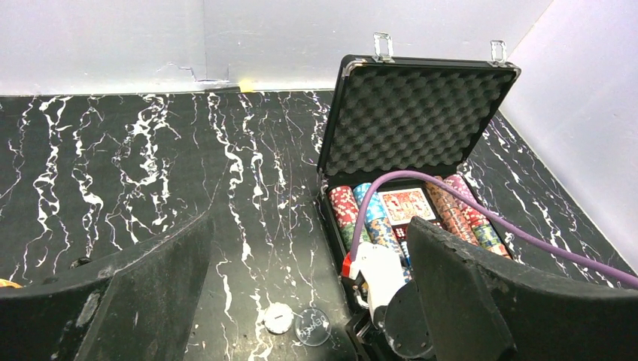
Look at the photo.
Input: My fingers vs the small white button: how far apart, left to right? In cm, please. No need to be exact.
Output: left: 4 cm
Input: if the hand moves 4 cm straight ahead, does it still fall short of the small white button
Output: yes
